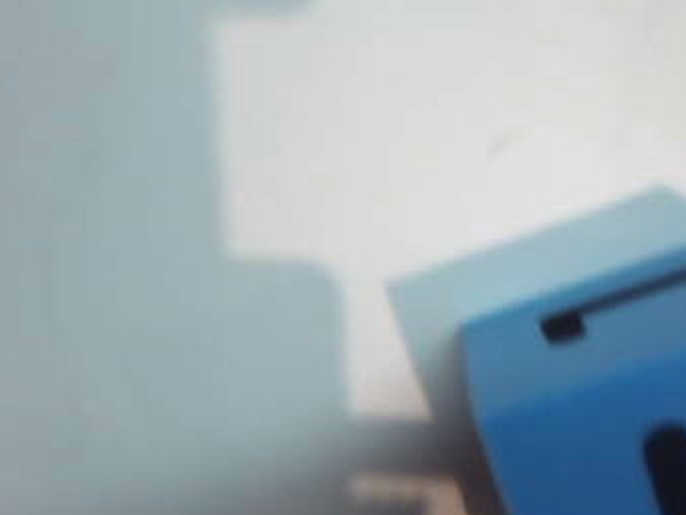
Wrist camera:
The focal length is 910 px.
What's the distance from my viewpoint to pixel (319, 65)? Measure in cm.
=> 16.0
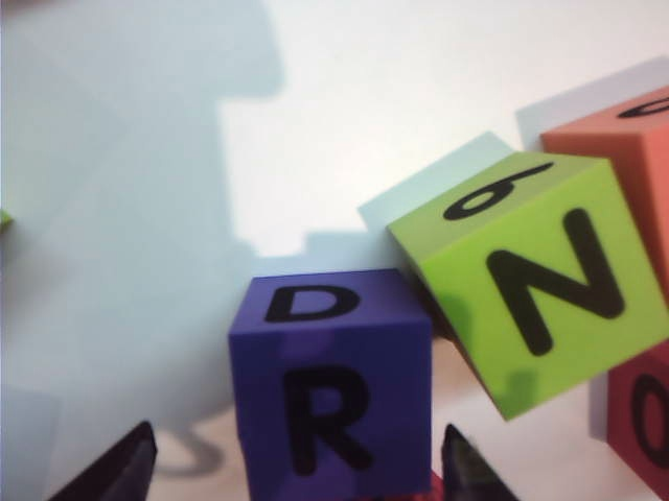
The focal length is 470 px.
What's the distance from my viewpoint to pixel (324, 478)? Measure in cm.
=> 12.6
